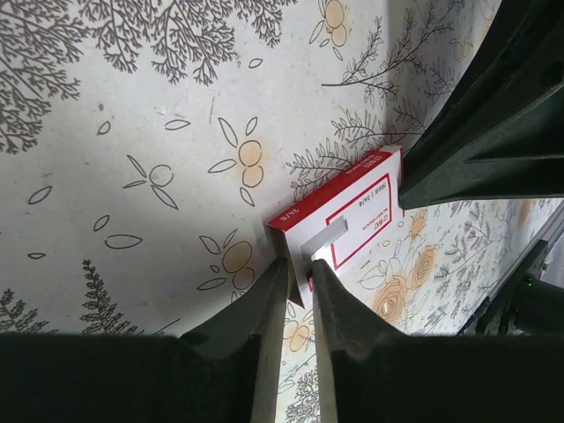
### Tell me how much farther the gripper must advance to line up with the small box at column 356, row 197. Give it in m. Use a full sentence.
Depth-wise, along the approach, the small box lies in front of the fingers by 0.026 meters.

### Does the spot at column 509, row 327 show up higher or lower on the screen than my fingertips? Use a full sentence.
The spot at column 509, row 327 is lower in the camera image.

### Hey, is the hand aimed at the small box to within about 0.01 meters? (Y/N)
N

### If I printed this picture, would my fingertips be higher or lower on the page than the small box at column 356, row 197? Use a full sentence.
In the picture, the fingertips appear lower than the small box at column 356, row 197.

